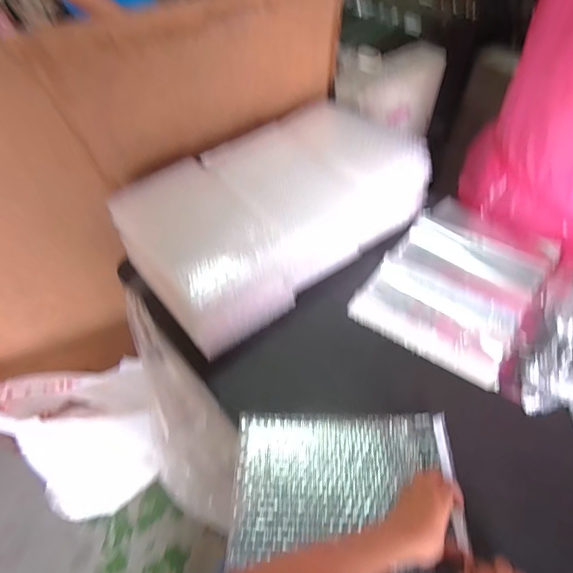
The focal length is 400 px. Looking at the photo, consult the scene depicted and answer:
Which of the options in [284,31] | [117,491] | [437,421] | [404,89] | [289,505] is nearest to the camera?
[289,505]

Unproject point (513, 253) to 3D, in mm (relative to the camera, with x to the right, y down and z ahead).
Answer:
(448, -65, 776)

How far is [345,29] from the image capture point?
1331mm

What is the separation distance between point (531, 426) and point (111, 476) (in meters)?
1.139

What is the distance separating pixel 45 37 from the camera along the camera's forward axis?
24.84 inches

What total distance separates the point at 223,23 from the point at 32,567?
147.0 centimetres

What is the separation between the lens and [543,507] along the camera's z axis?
0.543 metres

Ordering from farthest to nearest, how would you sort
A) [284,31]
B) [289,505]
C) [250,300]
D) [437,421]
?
[284,31]
[250,300]
[437,421]
[289,505]

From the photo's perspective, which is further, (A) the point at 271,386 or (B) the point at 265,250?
(A) the point at 271,386

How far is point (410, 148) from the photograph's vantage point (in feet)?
2.641

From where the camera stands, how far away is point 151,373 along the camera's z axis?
0.858m

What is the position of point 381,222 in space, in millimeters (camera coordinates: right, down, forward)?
(202, -137, 846)

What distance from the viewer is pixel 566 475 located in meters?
0.559

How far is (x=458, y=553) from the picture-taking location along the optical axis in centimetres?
49.0

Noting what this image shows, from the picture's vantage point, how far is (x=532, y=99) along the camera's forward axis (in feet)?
2.445

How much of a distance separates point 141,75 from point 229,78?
189 mm

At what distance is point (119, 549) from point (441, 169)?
1.730 m

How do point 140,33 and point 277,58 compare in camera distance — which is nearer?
point 140,33

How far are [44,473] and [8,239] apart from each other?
783 millimetres

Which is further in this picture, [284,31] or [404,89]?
[404,89]

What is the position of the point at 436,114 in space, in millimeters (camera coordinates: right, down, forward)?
(626, -713, 1644)

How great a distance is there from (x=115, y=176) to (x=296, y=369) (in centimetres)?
53.7

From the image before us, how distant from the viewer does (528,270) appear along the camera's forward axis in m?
0.759
